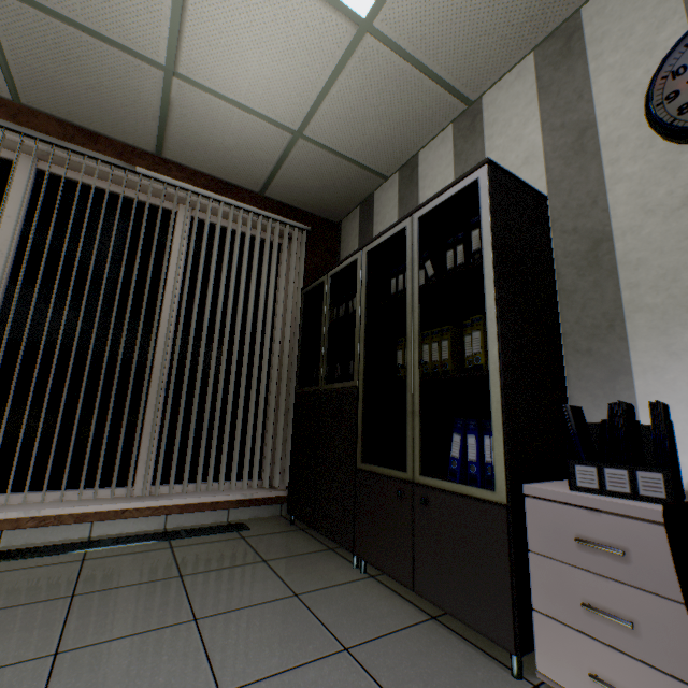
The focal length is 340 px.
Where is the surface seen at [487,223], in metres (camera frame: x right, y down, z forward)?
(0.69, -0.58, 1.66)

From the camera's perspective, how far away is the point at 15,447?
2.57 meters

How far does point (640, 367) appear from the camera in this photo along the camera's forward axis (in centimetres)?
153

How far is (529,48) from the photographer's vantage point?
2213 mm

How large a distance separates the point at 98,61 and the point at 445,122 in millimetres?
2566

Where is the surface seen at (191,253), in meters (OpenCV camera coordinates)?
(-1.40, -0.83, 3.16)

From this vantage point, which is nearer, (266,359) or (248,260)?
(266,359)

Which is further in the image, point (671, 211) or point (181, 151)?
point (181, 151)

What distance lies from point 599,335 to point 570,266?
0.41 metres

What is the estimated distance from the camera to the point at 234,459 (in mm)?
3088

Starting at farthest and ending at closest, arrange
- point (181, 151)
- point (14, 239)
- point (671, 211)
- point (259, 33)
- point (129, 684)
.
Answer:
point (181, 151) → point (14, 239) → point (259, 33) → point (671, 211) → point (129, 684)

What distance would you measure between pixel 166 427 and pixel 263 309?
1.37 m

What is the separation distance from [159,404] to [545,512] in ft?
9.77

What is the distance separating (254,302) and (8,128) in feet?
7.48

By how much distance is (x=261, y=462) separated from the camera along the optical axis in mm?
3508

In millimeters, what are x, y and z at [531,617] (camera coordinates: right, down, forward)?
(728, 1062, 1335)

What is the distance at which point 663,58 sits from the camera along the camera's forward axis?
1.55 metres

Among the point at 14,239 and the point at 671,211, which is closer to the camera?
the point at 671,211

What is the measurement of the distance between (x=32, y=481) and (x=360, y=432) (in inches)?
99.0

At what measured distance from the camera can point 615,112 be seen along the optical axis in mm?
1764

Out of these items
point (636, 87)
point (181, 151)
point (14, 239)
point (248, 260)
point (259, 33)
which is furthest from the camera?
point (248, 260)

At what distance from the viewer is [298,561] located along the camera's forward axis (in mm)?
2254

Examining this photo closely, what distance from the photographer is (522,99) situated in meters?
2.25
